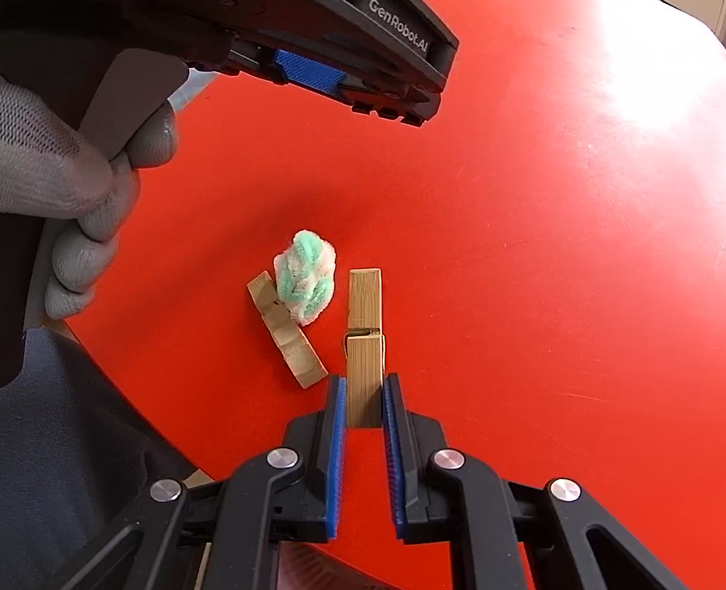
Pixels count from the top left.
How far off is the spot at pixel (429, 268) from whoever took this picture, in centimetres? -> 16.6 cm
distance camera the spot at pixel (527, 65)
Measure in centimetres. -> 23.2 cm
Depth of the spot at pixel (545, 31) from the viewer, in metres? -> 0.259 m
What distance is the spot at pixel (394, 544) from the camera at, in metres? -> 0.116 m
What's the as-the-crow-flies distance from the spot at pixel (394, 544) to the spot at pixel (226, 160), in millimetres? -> 233 mm
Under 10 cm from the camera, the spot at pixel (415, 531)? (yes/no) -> yes
